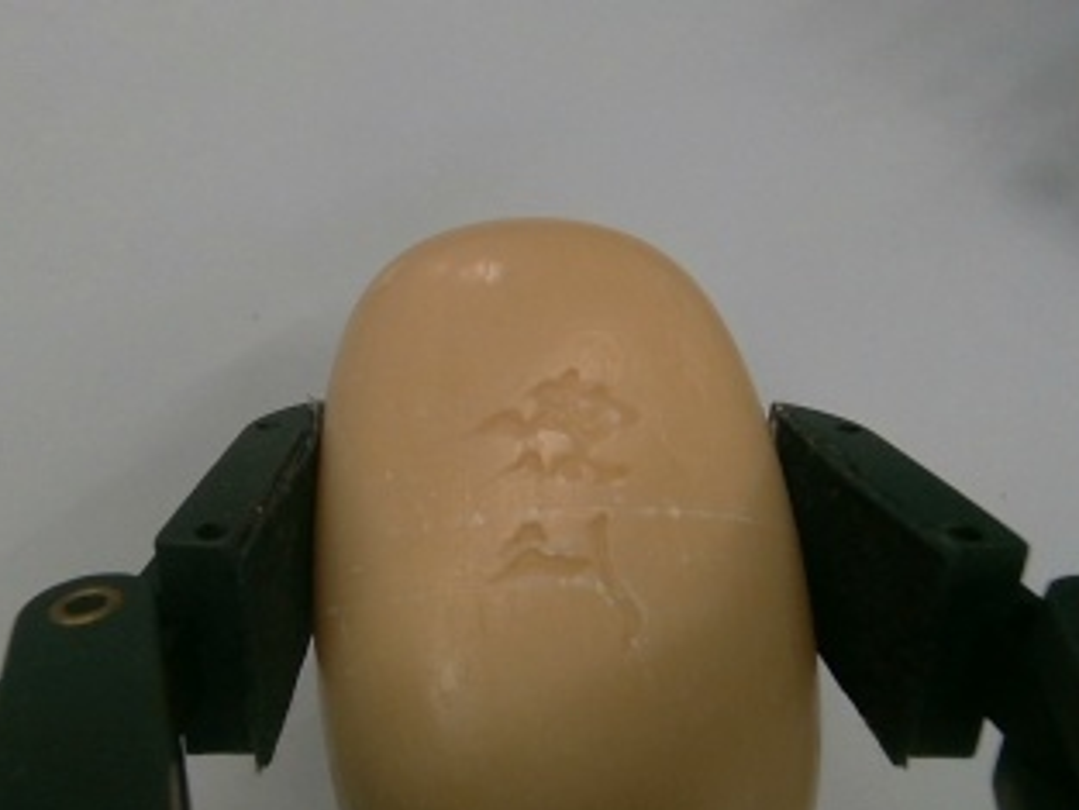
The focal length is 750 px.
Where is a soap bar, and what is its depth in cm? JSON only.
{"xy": [567, 635], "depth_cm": 7.2}
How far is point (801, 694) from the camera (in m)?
0.079
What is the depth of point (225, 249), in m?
0.186
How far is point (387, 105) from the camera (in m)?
0.212
